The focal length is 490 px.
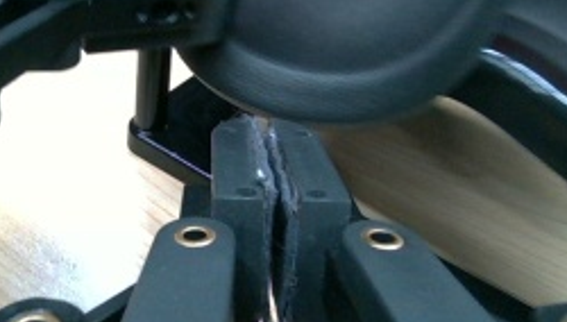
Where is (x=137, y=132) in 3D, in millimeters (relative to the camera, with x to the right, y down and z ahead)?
(-75, -15, 247)

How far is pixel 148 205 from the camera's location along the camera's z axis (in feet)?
0.752

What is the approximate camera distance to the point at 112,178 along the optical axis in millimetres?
236

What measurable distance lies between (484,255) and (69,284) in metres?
0.193

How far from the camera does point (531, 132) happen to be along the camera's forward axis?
15.1 cm

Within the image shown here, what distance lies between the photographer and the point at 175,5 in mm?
81

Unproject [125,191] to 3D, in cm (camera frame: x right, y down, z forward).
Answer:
(-7.6, 1.5, 23.2)

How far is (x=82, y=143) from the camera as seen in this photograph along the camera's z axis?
247mm

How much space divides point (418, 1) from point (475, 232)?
16.8 cm

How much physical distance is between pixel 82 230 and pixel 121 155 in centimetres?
5.1

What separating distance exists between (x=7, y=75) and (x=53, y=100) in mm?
221

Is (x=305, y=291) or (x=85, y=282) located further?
(x=85, y=282)

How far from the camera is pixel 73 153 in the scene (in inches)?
9.51

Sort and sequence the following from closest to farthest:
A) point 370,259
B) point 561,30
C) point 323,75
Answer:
point 370,259, point 323,75, point 561,30

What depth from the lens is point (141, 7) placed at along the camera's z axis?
0.253 feet

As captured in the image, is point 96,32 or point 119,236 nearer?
point 96,32

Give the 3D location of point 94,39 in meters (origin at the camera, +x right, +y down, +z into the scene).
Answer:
(-0.032, -0.021, 0.080)

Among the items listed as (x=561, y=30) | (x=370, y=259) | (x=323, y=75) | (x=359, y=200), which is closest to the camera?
(x=370, y=259)

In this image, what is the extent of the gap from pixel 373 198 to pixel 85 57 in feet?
0.645

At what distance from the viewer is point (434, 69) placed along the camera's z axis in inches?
5.14

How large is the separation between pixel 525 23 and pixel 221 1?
11.7cm

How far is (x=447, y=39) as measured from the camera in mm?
129

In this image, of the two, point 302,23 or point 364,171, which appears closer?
point 302,23
